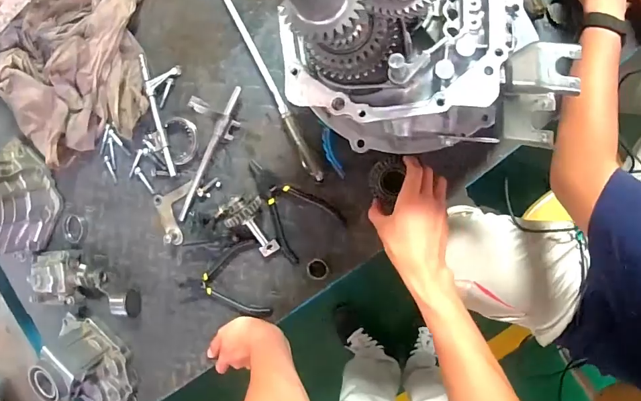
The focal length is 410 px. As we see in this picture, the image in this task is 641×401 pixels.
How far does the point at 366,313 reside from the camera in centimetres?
127.5

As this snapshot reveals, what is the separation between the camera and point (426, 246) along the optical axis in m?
0.48

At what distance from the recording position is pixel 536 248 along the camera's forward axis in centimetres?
56.7

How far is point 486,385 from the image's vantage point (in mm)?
402

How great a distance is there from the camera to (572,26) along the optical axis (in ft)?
1.74

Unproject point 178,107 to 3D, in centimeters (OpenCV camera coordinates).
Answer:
(-22.9, -14.9, 62.7)

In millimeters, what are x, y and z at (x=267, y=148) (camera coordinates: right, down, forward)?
(-80, -77, 614)

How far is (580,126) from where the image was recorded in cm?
41.4

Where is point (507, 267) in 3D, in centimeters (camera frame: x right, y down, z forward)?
(26.4, 9.5, 53.8)

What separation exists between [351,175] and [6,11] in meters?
0.74

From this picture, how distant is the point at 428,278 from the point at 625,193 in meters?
0.26

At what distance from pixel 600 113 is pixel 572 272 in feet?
1.06

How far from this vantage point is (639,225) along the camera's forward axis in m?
0.35

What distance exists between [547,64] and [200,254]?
55.7 cm

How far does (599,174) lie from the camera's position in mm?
389

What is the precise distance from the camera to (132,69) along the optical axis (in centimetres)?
62.3
